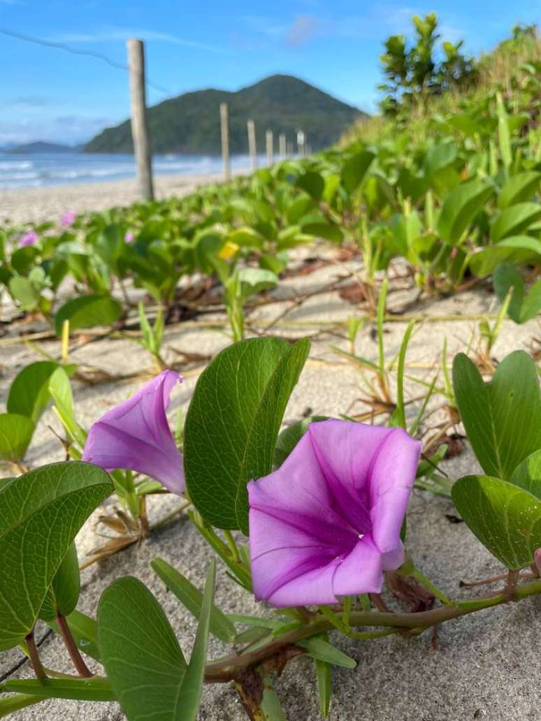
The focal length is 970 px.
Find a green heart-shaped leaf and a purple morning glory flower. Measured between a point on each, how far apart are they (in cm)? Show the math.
Green heart-shaped leaf: pixel (237, 423), depth ≈ 33.3 cm
Purple morning glory flower: pixel (332, 513), depth ≈ 30.7 cm
Offset in the image plane ≈ 4.1 cm
Depth offset = 33.3 - 30.7 = 2.6 cm
Total distance = sqrt(offset in the image plane^2 + depth offset^2) = sqrt(4.1^2 + 2.6^2) = 4.9 cm
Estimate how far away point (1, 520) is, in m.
0.297
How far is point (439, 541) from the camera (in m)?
0.430
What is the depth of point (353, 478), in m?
0.302
